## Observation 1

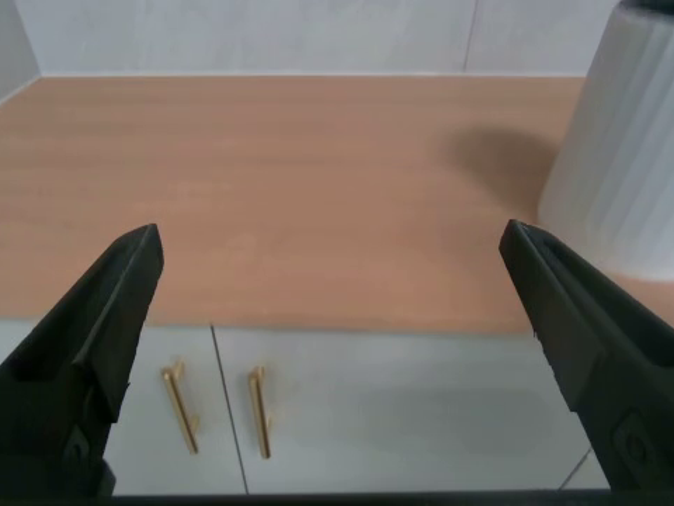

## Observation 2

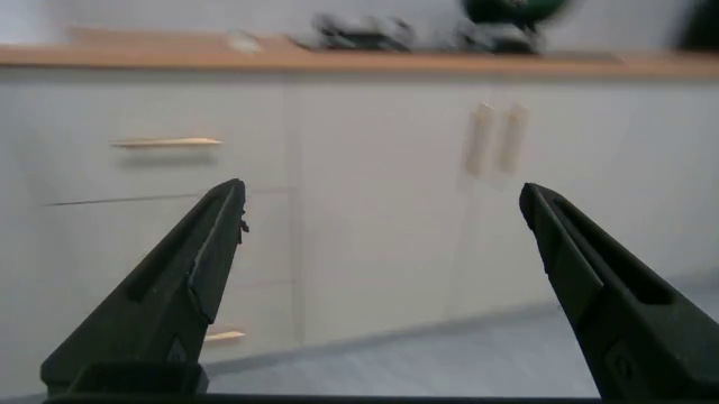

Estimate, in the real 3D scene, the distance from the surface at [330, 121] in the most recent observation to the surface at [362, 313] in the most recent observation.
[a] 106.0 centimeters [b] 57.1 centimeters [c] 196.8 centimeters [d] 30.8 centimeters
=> b
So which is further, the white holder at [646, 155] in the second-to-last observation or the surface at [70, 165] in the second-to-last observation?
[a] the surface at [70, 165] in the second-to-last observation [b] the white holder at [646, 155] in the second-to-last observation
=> a
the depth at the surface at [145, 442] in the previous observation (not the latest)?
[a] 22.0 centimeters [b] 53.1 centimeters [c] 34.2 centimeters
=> b
